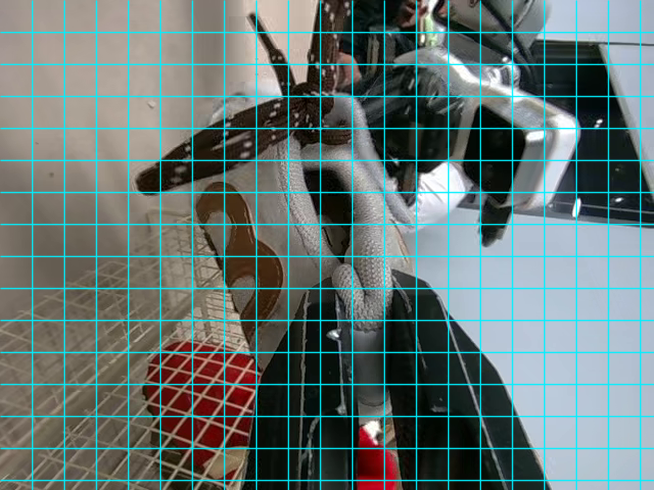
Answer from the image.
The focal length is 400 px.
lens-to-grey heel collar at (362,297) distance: 83mm.
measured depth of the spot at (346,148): 111mm.
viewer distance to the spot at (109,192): 260mm.
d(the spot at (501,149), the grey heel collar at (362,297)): 150mm.
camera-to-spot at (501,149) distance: 196mm.
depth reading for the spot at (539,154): 183mm.
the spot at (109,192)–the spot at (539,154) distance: 253mm.
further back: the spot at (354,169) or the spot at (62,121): The spot at (62,121).
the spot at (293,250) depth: 107mm.
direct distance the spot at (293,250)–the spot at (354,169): 27mm.
